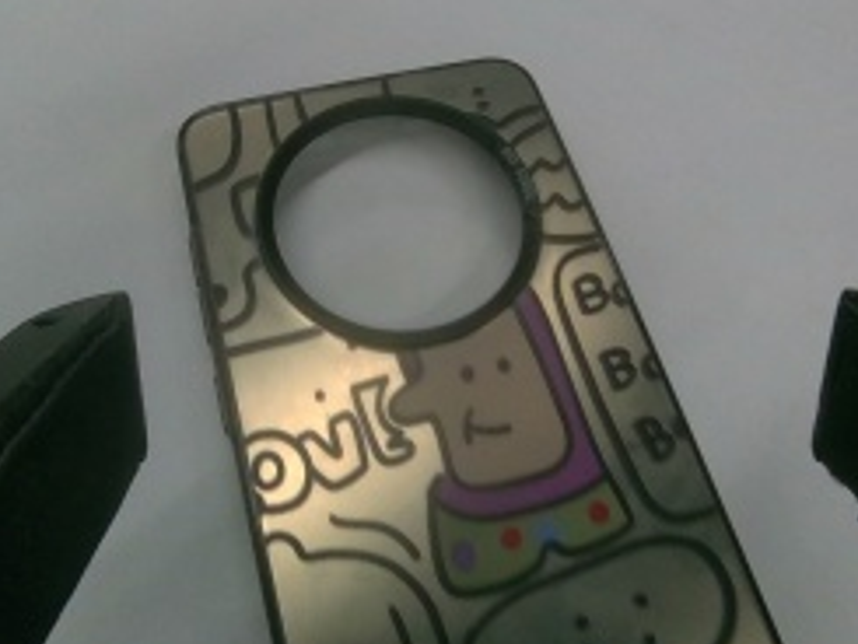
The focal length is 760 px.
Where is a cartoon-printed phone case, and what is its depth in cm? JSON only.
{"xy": [499, 551], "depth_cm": 12.6}
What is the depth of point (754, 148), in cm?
18.1
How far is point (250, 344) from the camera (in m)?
0.140
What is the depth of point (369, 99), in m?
0.167
